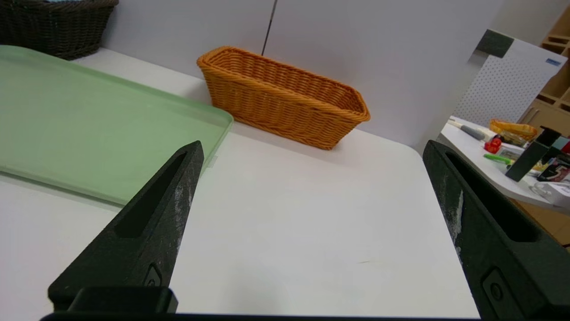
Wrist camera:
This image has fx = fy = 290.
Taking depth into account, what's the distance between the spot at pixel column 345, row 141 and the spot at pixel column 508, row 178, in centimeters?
45.1 centimetres
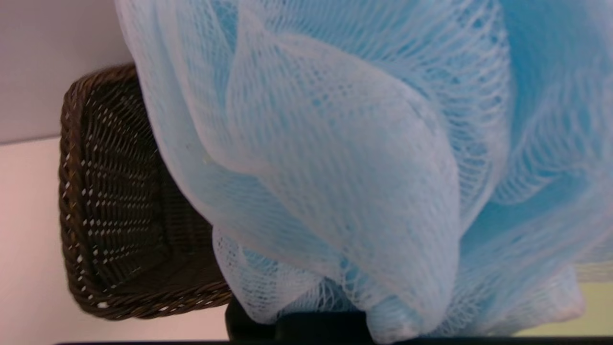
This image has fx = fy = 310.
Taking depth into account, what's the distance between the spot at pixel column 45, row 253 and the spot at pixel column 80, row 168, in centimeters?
15.5 centimetres
